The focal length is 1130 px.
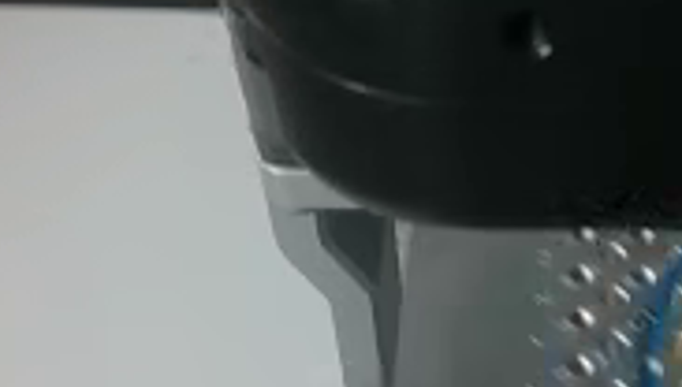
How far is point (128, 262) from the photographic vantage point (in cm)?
39.2

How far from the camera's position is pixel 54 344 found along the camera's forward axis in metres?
0.36

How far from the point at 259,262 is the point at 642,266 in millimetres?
128

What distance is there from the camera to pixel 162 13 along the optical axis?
0.53 m

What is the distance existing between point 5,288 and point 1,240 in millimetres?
26

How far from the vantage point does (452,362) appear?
33.1 centimetres

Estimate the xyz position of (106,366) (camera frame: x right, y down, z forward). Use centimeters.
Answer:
(-7.0, 5.3, 35.4)

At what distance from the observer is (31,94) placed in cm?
48.0

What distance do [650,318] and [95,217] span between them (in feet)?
0.64

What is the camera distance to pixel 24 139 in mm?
455

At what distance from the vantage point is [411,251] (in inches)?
14.60

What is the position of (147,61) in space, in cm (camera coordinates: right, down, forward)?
(-7.9, -5.4, 49.7)

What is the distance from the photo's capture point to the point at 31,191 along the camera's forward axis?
1.403 feet

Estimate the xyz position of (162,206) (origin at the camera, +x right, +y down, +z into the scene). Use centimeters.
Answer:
(-6.2, 0.5, 41.6)

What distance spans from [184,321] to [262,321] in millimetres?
25

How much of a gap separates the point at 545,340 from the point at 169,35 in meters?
0.25

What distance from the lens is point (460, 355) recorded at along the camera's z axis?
0.33 metres
